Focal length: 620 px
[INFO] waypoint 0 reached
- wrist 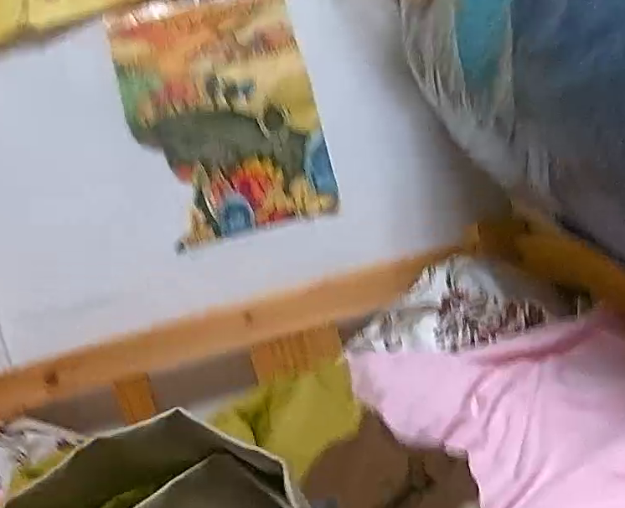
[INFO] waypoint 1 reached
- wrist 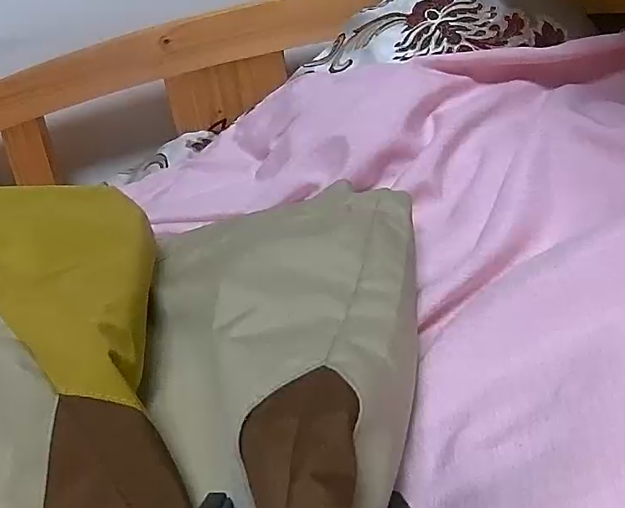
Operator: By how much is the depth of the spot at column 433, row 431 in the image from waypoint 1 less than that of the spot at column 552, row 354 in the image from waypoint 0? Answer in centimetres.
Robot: 37.5 cm
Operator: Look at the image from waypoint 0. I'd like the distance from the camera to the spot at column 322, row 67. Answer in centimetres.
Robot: Approximately 87.1 cm
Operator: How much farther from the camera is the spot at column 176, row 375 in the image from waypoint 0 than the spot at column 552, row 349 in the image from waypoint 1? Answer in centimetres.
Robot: 65.3 cm
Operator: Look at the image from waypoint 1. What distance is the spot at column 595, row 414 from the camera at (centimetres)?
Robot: Approximately 13.7 cm
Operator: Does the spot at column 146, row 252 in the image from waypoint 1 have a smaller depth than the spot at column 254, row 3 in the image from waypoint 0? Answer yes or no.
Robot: Yes
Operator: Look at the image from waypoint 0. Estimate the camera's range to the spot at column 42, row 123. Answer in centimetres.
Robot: Approximately 84.6 cm
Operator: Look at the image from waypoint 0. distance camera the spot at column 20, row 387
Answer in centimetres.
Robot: Approximately 78.2 cm
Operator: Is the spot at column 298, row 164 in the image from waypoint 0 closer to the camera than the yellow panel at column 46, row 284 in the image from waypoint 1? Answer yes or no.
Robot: No
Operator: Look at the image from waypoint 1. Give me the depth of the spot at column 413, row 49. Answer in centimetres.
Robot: Approximately 40.6 cm
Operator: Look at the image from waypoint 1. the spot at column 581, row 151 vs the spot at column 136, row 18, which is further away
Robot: The spot at column 136, row 18
